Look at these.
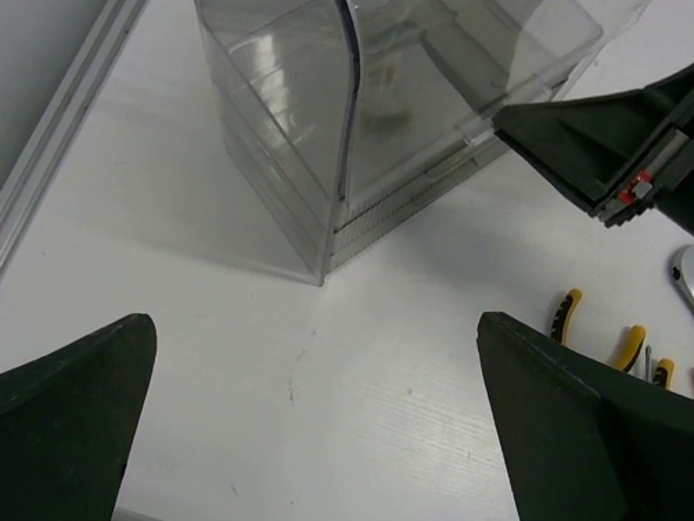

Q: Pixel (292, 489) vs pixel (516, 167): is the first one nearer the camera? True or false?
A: true
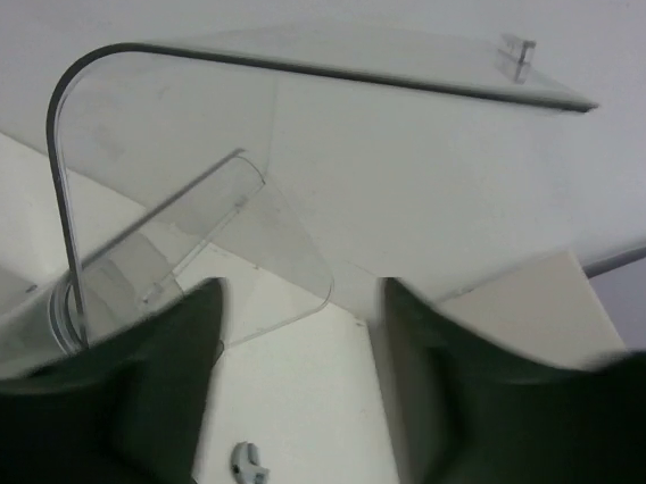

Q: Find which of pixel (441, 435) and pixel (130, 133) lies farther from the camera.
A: pixel (130, 133)
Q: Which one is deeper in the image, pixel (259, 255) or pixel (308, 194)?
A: pixel (259, 255)
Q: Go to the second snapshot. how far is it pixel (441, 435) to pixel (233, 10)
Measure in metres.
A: 0.498
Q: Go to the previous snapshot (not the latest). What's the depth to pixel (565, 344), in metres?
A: 0.464
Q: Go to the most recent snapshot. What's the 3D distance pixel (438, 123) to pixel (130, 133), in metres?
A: 0.433
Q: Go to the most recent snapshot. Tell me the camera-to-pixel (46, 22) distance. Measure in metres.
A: 0.451
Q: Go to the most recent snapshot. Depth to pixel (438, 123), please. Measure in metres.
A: 0.651
